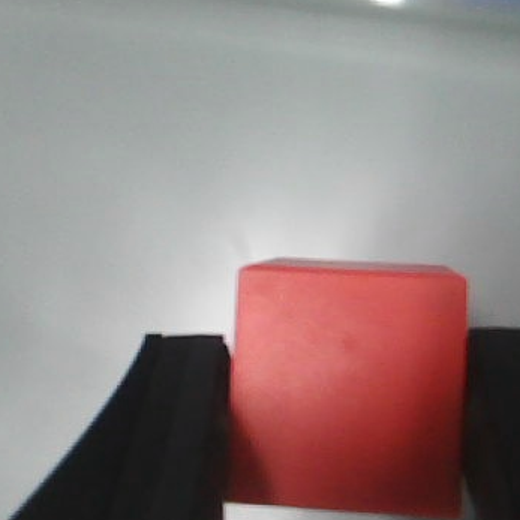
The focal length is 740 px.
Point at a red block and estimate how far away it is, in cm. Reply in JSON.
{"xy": [349, 360], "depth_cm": 11.0}
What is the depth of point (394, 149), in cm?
24.0
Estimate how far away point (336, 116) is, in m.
0.244
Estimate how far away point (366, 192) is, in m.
0.238
